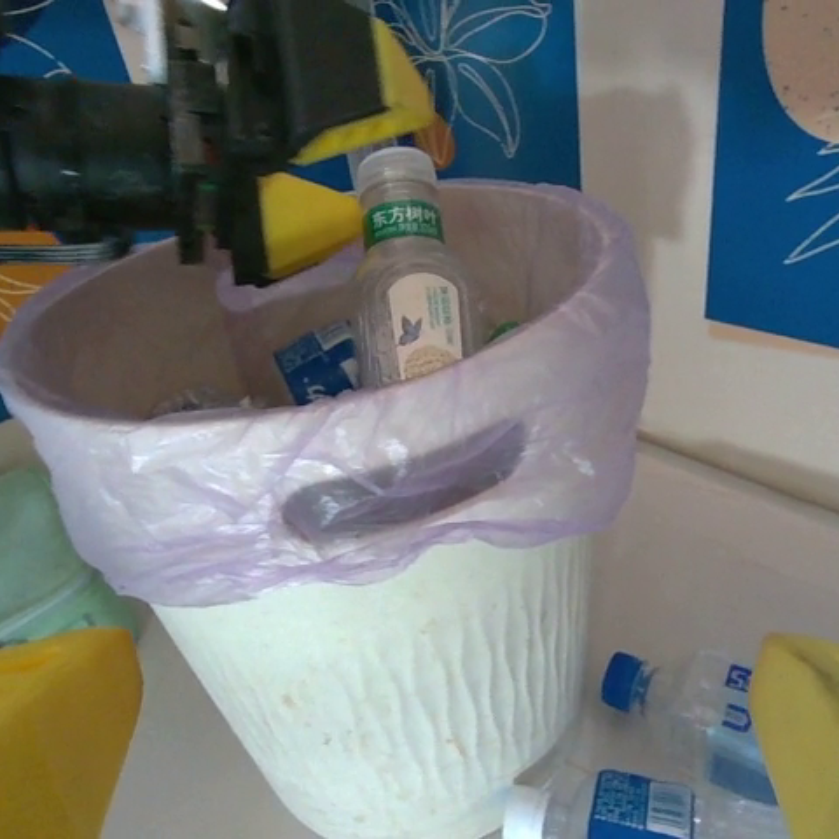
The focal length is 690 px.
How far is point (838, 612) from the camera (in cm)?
46.4
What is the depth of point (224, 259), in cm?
40.2
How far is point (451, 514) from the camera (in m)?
0.225
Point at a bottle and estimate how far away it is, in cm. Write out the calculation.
Location: (617, 804)
Opposite edges: (507, 804), (696, 804)
Span in pixels = 696 - 507 = 189 px
Actual span ≈ 9.2 cm
Depth = focal length × actual span / span in pixels = 690 × 9.2 / 189 = 33.6 cm
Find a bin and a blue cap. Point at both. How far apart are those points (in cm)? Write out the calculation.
Bin: at (388, 647), depth ≈ 27.8 cm
Blue cap: at (624, 677), depth ≈ 40.0 cm
Offset across the image ≈ 14.2 cm
Depth offset = 40.0 - 27.8 = 12.2 cm
Straight-line distance = √(offset across the image² + depth offset²) = √(14.2² + 12.2²) = 18.7 cm
